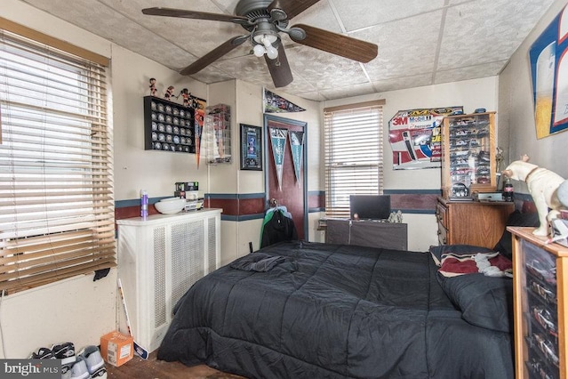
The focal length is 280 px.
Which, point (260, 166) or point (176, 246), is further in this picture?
point (260, 166)

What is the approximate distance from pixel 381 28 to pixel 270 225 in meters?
2.33

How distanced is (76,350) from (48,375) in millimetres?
441

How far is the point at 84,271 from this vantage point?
2.10 m

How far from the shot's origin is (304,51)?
2.53 metres

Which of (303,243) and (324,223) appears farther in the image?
(324,223)

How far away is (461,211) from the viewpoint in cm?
258

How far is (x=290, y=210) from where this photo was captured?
12.9ft

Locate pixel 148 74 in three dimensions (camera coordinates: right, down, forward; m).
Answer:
(-1.29, -1.10, 2.66)

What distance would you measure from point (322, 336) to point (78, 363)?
1638 mm

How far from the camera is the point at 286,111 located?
3.76 meters

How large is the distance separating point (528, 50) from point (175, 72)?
127 inches

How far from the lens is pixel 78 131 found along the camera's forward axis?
85.3 inches

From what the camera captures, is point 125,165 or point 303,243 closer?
point 125,165

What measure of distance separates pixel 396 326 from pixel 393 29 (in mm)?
2120

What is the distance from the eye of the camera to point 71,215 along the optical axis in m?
2.07

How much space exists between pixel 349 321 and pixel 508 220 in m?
1.69

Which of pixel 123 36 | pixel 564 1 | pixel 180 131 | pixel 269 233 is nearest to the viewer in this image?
pixel 564 1

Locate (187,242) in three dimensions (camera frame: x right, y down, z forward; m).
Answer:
(-0.91, 0.50, 2.62)

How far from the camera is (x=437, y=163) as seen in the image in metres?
3.54

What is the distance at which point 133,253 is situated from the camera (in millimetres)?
2238

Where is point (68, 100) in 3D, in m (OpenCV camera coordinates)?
(-1.64, -0.68, 2.14)

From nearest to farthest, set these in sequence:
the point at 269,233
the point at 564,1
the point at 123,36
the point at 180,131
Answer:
1. the point at 564,1
2. the point at 123,36
3. the point at 180,131
4. the point at 269,233
